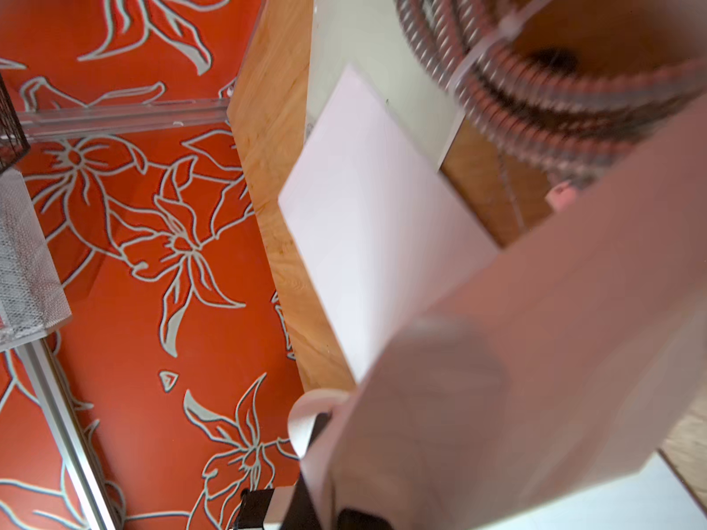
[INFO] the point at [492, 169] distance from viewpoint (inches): 6.9
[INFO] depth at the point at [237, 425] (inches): 26.2
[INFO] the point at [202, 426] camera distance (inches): 24.7
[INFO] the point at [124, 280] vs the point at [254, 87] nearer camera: point at [254, 87]
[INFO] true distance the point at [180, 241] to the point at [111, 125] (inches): 9.3
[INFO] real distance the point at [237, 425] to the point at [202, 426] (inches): 3.0
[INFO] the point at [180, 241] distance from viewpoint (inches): 23.9
